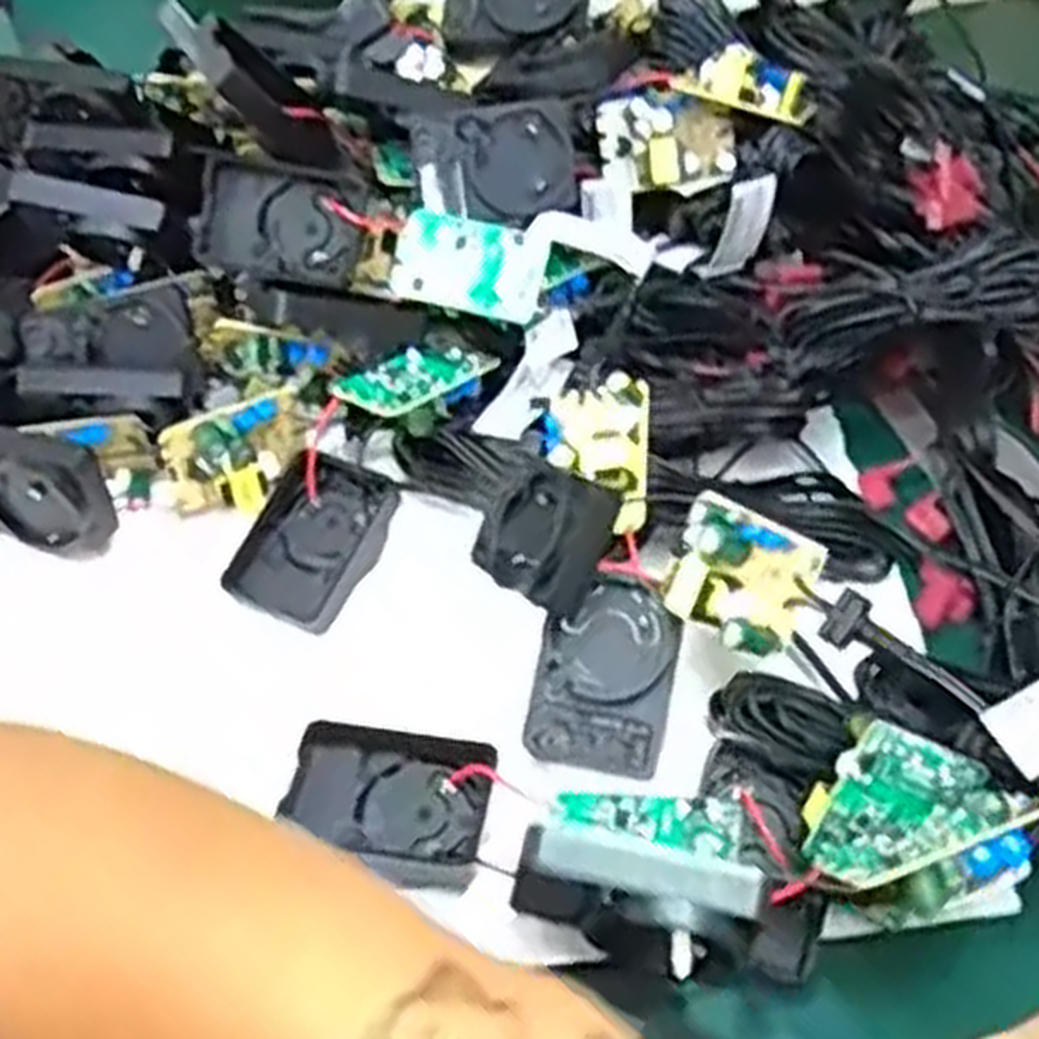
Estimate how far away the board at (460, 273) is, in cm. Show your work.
Edge pixels: (394, 247), (543, 281)
Physical size ~ 5.5 cm
Size in the image = sqrt((543 - 394)**2 + (281 - 247)**2) = 153 px
Focal length ~ 1310 px
Depth = focal length * physical size / size in the image = 1310 * 5.5 / 153 = 47.1 cm
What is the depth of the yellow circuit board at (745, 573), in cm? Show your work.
Edge pixels: (681, 533), (816, 599)
Physical size ~ 4.1 cm
Size in the image = sqrt((816 - 681)**2 + (599 - 533)**2) = 150 px
Depth = focal length * physical size / size in the image = 1310 * 4.1 / 150 = 35.8 cm
